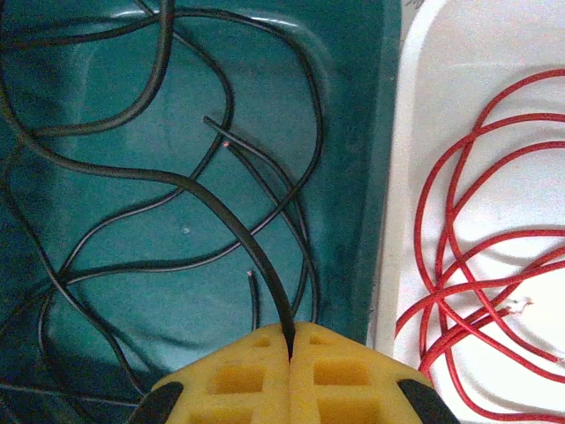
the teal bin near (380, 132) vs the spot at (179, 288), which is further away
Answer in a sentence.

The spot at (179, 288) is farther.

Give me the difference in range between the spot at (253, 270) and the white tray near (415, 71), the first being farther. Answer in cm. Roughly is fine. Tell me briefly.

By about 7 centimetres.

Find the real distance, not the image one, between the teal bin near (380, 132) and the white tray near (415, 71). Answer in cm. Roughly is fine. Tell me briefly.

roughly 2 centimetres

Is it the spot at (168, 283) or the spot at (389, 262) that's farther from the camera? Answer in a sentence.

That's the spot at (168, 283).

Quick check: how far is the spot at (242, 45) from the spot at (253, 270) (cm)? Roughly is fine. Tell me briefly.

Estimated: 11 centimetres.

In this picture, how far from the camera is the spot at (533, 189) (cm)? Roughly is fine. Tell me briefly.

Approximately 16 centimetres.

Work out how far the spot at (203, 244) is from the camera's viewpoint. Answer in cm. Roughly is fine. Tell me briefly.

Roughly 17 centimetres.

